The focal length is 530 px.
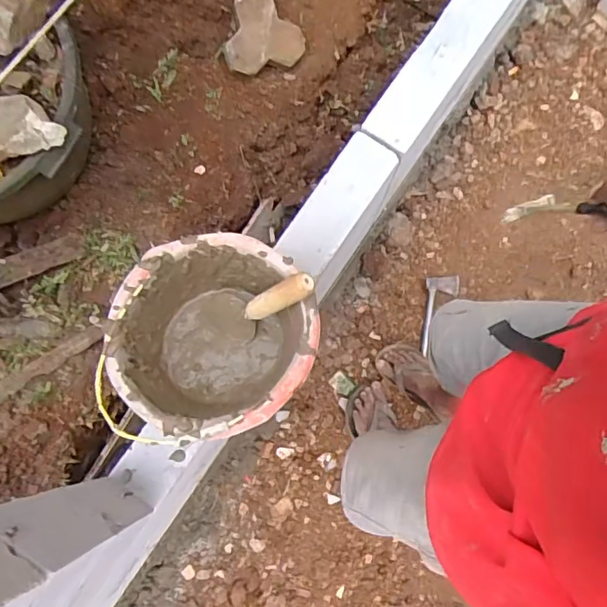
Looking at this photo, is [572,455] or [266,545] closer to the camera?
[572,455]

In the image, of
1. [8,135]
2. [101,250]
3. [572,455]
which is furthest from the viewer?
[101,250]

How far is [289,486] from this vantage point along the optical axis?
1.324m

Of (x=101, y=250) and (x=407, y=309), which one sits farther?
(x=407, y=309)

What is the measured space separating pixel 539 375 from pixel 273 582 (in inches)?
42.26

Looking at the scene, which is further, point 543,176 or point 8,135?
point 543,176

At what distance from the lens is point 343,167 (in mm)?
973

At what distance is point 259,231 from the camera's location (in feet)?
4.732

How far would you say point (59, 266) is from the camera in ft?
3.953

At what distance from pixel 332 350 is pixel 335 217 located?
49.7 cm

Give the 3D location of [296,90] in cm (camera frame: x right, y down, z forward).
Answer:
(-1.5, -53.7, 136.4)

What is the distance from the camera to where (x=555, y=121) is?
1.542 meters

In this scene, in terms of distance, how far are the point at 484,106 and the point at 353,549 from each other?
1.272 meters

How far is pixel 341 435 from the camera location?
4.447 ft

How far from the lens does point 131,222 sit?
1250 mm

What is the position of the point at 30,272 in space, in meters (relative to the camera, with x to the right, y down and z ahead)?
(-0.599, -0.066, 1.181)

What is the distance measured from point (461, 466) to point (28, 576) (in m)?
0.400

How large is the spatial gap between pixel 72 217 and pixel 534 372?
1.077m

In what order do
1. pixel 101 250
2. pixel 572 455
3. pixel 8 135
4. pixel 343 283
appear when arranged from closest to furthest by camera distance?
pixel 572 455, pixel 8 135, pixel 101 250, pixel 343 283

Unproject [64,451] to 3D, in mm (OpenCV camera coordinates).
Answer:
(-539, 335, 1189)

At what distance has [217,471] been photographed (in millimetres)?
1302

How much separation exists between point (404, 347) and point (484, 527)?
0.931m

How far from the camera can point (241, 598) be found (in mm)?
1265
